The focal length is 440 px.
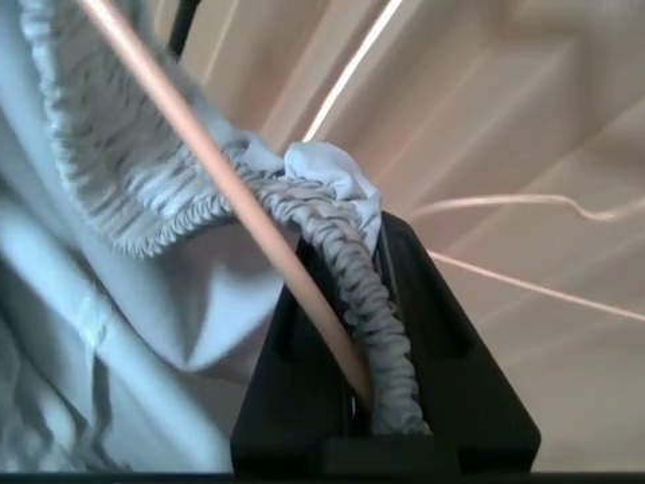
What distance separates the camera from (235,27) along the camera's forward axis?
2.160 ft

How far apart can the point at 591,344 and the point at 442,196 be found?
249mm

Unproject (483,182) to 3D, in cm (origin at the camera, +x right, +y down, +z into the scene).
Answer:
(19.0, -7.1, 51.0)

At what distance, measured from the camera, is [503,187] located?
50.3 cm

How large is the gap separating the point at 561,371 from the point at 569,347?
0.152 feet

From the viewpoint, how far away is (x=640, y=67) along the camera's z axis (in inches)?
14.03

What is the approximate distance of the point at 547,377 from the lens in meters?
0.57

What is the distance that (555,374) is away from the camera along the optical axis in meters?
0.56

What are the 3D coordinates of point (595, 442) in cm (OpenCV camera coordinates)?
(37.9, 27.9, 59.1)

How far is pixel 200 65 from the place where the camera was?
0.73 m

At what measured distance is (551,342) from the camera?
54.9 centimetres

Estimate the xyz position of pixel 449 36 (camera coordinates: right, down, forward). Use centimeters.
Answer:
(13.9, -22.5, 47.2)

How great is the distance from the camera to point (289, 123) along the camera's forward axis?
26.20 inches

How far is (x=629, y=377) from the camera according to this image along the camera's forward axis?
505 millimetres
